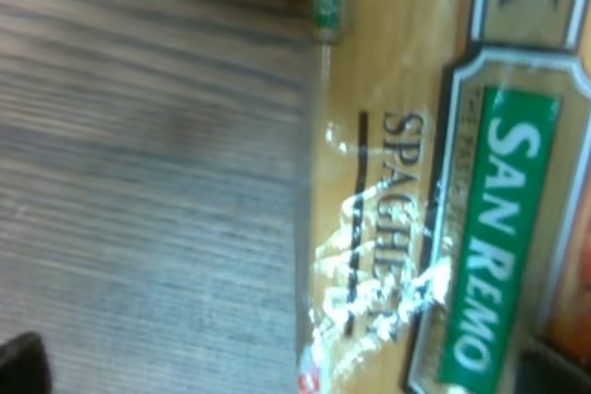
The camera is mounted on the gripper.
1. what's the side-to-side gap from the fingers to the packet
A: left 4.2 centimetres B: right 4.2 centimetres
B
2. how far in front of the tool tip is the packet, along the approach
0.9 centimetres
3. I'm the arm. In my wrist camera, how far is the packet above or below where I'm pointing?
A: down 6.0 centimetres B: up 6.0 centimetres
B
